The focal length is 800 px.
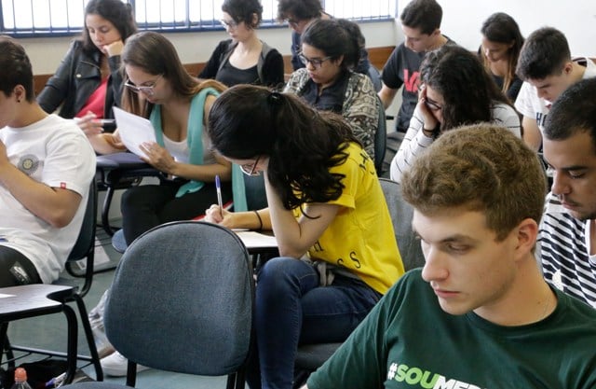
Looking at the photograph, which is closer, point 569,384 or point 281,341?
point 569,384

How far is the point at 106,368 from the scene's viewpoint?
2908 mm

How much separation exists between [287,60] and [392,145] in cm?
182

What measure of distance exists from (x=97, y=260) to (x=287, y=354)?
2.17 metres

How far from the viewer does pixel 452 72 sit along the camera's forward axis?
8.77ft

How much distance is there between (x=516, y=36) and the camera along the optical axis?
399 cm

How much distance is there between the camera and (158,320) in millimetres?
1986

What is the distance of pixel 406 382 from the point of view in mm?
1254

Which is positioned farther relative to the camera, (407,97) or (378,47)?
(378,47)

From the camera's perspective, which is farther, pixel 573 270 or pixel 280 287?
pixel 280 287

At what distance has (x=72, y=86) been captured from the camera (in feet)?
13.2

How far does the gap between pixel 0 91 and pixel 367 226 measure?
1.23 m

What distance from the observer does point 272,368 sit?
6.89 ft

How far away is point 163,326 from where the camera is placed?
198 centimetres

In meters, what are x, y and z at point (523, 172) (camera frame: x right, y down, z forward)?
(0.33, -0.03, 1.16)

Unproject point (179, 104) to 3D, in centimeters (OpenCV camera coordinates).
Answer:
(-46, -35, 308)

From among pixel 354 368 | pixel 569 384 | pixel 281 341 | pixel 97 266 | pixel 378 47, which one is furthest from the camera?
pixel 378 47

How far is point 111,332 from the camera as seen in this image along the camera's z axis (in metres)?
2.02

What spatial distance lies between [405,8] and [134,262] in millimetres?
2647

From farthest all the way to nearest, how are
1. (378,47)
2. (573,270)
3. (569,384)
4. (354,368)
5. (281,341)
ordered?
(378,47) → (281,341) → (573,270) → (354,368) → (569,384)

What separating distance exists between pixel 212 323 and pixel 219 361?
0.09 m

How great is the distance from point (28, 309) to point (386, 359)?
114cm

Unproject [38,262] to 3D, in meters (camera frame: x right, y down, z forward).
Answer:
(-0.82, 0.22, 2.53)
